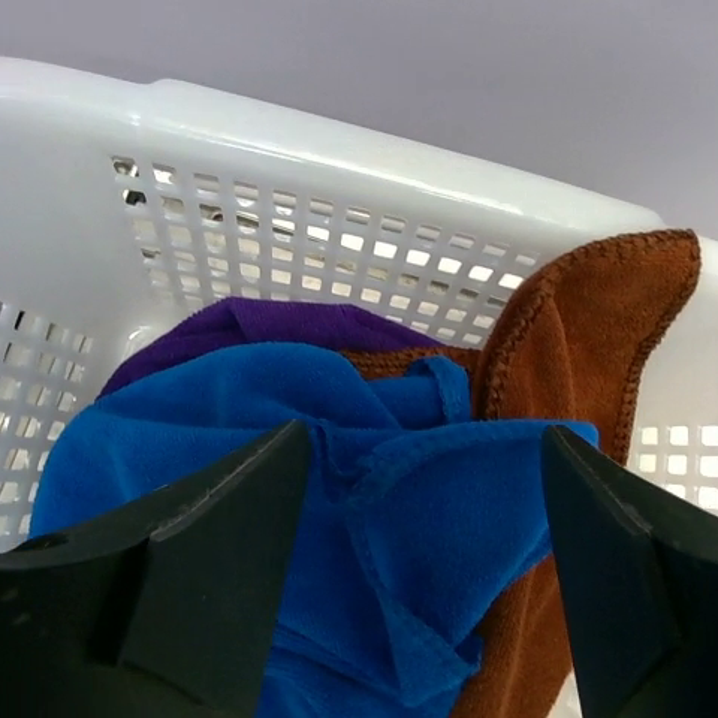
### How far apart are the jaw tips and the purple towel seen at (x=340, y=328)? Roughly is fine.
8 centimeters

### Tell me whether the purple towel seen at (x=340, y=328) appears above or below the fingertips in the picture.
Above

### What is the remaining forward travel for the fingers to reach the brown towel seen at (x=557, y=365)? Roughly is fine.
4 centimeters

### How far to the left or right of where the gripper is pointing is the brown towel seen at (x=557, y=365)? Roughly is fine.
Right by 4 centimeters

